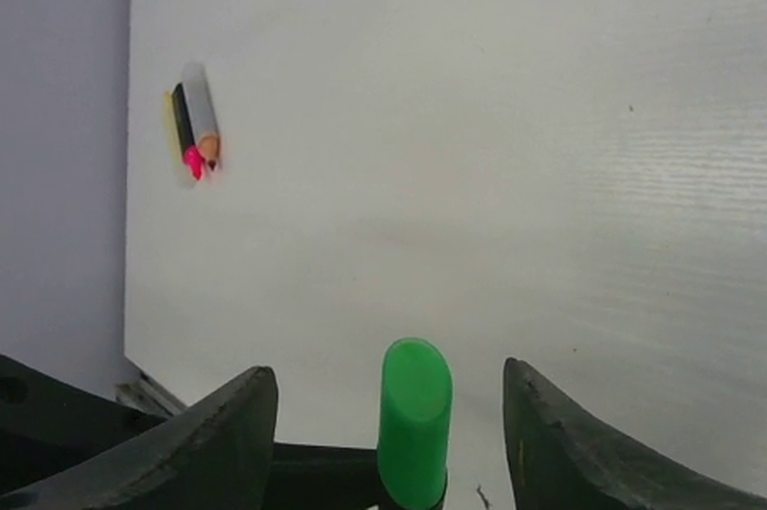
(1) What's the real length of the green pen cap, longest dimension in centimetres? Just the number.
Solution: 4.0
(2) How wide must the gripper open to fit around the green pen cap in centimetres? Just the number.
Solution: 1.5
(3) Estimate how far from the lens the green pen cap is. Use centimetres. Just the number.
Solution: 14.4
